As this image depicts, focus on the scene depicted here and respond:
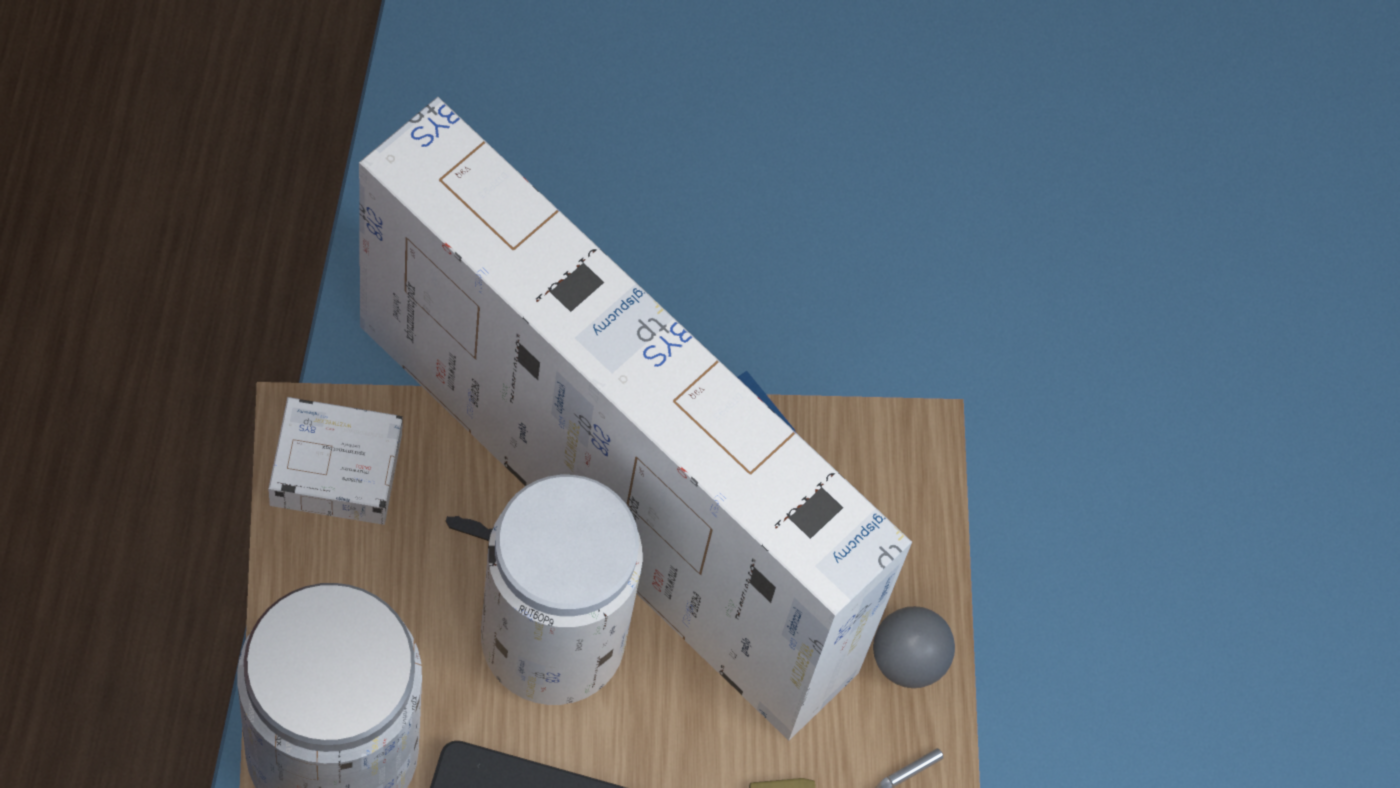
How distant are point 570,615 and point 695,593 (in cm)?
10.0

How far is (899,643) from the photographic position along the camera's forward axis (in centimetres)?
182.0

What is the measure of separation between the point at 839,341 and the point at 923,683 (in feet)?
0.684

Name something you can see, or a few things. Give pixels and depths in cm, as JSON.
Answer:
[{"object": "box", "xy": [621, 415], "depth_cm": 168.7}]

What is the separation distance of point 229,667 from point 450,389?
2.368 ft

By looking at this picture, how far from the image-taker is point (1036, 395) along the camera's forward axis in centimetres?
192.6

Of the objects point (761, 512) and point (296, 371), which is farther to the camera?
point (296, 371)

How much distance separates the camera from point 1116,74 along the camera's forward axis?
2.008 metres

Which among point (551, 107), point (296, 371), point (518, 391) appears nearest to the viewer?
point (518, 391)

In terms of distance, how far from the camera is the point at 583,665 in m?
1.774

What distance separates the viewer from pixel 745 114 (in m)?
1.977

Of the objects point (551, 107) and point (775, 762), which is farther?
point (551, 107)

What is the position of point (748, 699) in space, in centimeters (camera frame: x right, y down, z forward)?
(2.5, 16.0, 183.9)

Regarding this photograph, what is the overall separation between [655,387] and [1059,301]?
0.344 m

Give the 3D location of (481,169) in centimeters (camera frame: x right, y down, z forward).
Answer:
(-10.7, -11.0, 172.6)

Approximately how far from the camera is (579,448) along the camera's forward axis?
69.58 inches

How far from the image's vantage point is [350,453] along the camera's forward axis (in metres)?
1.849

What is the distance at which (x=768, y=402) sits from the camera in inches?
73.38
